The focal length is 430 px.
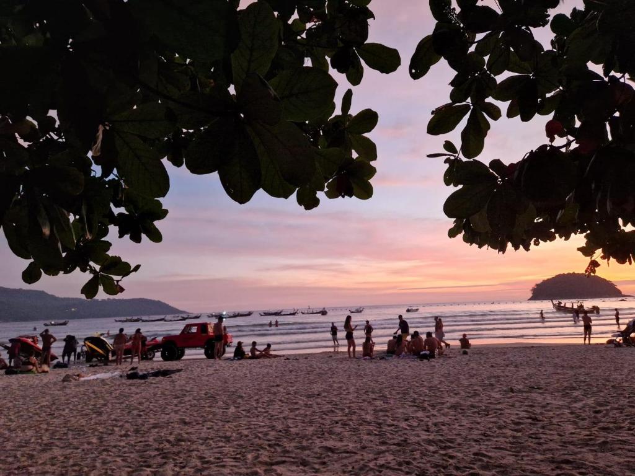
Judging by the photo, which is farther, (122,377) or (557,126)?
(122,377)

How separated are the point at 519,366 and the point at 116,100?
13381 mm

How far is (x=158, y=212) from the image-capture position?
2.38 metres

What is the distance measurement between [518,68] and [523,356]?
1589cm

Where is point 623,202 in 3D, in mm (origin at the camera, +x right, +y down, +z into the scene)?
(660, -77, 922)

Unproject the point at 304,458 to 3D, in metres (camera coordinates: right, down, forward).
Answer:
(-0.15, 2.52, 4.88)

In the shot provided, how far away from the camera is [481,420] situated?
6.15 meters

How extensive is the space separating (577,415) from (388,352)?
9908 mm

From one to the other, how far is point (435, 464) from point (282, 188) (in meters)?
4.52

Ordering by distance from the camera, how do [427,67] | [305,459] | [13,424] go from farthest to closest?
[13,424] > [305,459] > [427,67]

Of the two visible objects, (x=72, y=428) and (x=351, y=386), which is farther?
(x=351, y=386)

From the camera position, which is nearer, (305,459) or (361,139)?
(361,139)

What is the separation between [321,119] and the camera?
1.85 m

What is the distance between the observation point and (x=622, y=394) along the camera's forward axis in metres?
7.76

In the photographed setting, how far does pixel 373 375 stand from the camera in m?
11.2

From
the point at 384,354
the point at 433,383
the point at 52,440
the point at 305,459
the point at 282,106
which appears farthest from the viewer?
the point at 384,354

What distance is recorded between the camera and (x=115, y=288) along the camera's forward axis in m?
2.23

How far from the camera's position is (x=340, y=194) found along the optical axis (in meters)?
2.08

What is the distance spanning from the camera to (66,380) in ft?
40.4

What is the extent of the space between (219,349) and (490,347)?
12786 millimetres

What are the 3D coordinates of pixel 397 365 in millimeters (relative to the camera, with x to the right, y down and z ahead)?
(2442, 3905, 13109)

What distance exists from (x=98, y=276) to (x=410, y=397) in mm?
7011

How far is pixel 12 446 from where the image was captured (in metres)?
5.96
